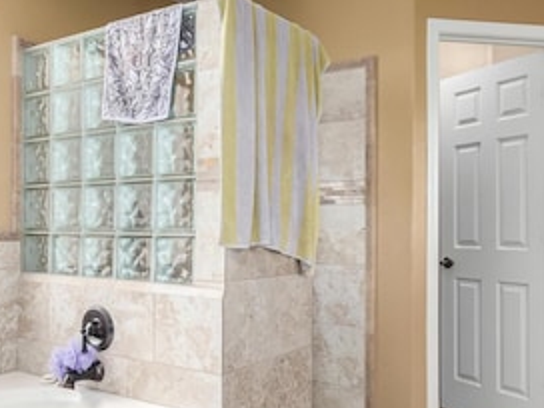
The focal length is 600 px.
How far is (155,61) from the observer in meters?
2.10

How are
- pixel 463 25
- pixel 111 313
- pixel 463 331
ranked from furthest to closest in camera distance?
pixel 463 331, pixel 463 25, pixel 111 313

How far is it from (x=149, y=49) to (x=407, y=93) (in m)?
1.29

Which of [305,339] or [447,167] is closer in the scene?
[305,339]

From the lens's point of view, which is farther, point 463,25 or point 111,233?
point 463,25

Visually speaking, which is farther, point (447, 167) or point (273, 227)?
point (447, 167)

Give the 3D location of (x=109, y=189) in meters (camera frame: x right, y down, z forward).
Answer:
(-0.64, -0.06, 2.28)

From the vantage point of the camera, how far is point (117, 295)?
2120mm

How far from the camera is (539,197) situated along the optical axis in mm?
3127

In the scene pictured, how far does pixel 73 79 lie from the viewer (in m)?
2.39

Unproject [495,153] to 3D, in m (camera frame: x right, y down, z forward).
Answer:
(1.20, -0.27, 3.39)

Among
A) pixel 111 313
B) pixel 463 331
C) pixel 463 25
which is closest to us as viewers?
pixel 111 313

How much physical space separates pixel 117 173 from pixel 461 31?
1744 mm

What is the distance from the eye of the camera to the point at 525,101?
322 centimetres

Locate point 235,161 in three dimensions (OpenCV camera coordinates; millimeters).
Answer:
(-127, -139, 1964)

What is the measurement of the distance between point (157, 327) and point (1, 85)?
4.12 feet

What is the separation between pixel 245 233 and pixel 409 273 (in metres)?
1.12

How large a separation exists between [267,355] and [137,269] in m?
0.56

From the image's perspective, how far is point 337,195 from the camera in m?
3.03

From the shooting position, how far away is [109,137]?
2.28 m

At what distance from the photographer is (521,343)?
319 centimetres

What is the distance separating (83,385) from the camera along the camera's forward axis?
7.02ft

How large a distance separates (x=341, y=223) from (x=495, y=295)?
3.29 feet
